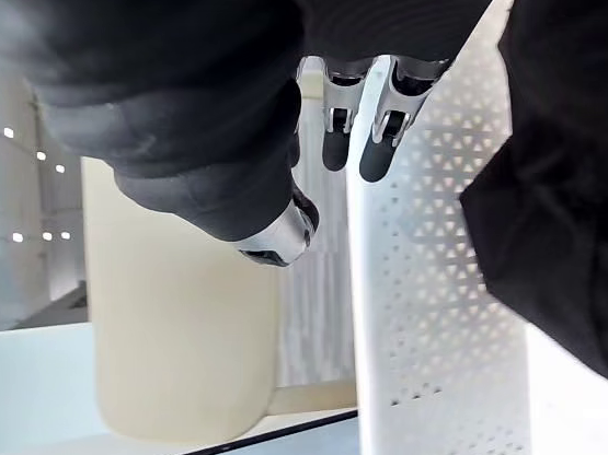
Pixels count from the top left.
How much distance separates the camera from the spot at pixel 451,0?
A. 4.3 centimeters
B. 6.8 centimeters
C. 2.8 centimeters
D. 10.7 centimeters
B
From this vantage point, how far off is the spot at pixel 400,205?
A. 19.7 centimeters
B. 30.4 centimeters
A
Let me know the depth of the spot at pixel 123,74.
A. 1.4 centimeters
B. 2.1 centimeters
C. 4.3 centimeters
D. 3.0 centimeters
C
What's the distance to the spot at pixel 277,228 from the camera position?
A. 4.0 centimeters
B. 8.3 centimeters
B
From where this photo was taken, how far away is the spot at pixel 194,209?
A. 3.4 centimeters
B. 6.2 centimeters
B
By how much does the camera's distance to the spot at pixel 402,113 exceed its distance to the spot at pixel 309,228?
A. 3.7 centimeters
B. 2.2 centimeters
A
Tell me the distance between the spot at pixel 309,228 and the spot at pixel 277,228.
A. 1.0 centimeters
B. 2.0 centimeters
B
Could you tell me how far apart the spot at pixel 451,0 and the spot at pixel 402,113 really are?
A. 3.3 centimeters
B. 7.2 centimeters
B
